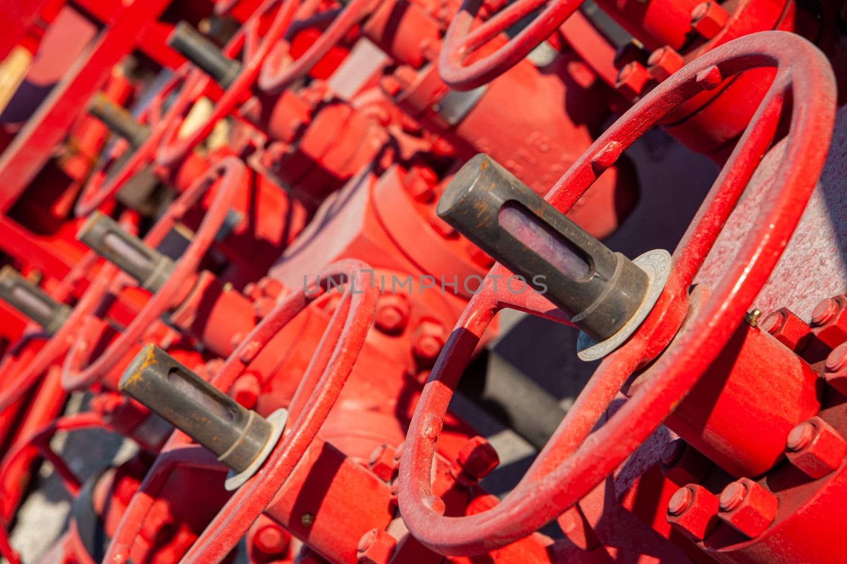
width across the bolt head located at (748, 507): 4.6 cm
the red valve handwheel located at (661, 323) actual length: 41.9 cm
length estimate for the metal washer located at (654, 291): 10.1 cm
